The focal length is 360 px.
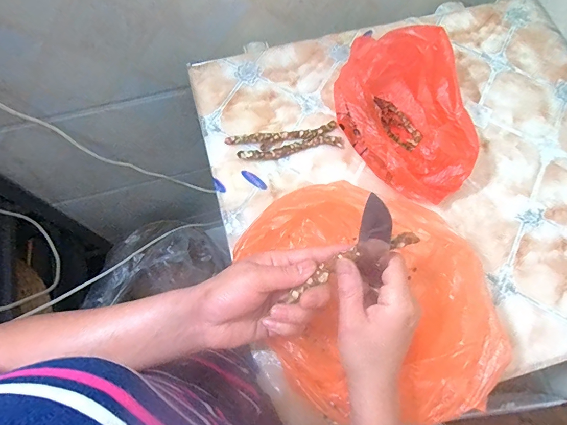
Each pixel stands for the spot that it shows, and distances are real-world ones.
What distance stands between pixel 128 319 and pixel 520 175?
0.491 meters

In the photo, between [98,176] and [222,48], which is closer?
[222,48]

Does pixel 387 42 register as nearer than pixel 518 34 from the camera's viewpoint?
Yes

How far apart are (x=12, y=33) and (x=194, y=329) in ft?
1.568

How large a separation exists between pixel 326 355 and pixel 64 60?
554mm

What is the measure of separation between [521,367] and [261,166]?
0.378 m

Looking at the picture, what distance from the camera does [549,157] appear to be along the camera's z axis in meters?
0.478

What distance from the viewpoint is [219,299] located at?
0.942ft

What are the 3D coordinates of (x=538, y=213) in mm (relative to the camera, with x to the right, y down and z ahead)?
(320, 1, 452)

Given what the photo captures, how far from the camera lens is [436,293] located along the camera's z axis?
1.230 ft

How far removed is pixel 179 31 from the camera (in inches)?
21.61

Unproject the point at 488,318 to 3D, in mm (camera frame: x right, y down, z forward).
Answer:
(197, 102, 345)

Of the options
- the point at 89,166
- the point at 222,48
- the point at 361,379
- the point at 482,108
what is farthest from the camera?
the point at 89,166

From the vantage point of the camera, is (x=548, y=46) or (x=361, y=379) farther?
(x=548, y=46)

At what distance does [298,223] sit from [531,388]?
699 mm

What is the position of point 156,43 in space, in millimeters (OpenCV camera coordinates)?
(-197, -261, 557)

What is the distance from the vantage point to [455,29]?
1.812 ft

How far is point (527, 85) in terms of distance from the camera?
0.520m

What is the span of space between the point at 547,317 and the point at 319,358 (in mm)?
266

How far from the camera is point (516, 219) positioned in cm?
45.1

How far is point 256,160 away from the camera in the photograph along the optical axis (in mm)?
471

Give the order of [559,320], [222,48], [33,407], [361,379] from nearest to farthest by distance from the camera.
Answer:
[33,407], [361,379], [559,320], [222,48]

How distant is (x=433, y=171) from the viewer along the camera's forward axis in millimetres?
402
